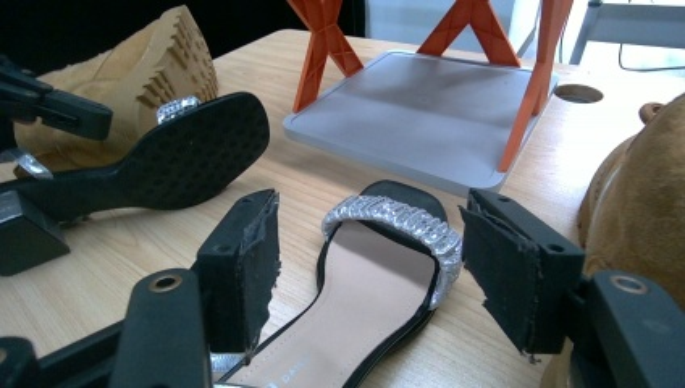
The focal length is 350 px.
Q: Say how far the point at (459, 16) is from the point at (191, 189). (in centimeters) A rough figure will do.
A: About 39 centimeters
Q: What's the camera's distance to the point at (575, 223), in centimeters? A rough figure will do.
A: About 26 centimeters
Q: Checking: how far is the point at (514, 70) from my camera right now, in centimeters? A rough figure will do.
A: About 45 centimeters
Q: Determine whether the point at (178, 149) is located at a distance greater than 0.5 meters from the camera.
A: No
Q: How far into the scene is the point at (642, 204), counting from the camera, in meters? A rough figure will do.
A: About 0.10 meters
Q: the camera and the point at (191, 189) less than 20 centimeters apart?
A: No
